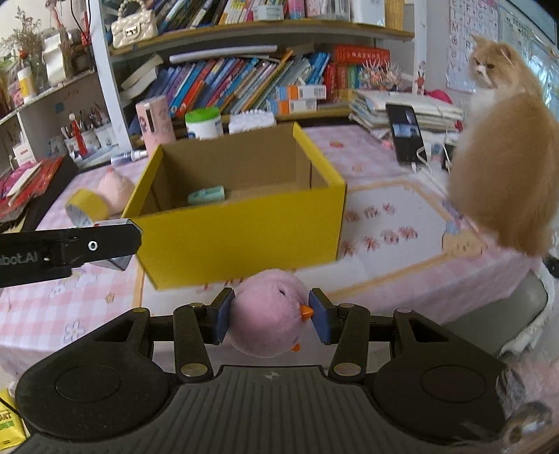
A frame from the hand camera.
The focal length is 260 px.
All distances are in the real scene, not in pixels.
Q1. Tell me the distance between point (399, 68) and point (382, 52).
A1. Approximately 3 in.

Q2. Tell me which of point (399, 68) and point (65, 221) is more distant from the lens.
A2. Point (399, 68).

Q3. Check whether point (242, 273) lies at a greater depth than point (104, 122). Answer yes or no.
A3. No.

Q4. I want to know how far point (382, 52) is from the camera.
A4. Approximately 27 in.

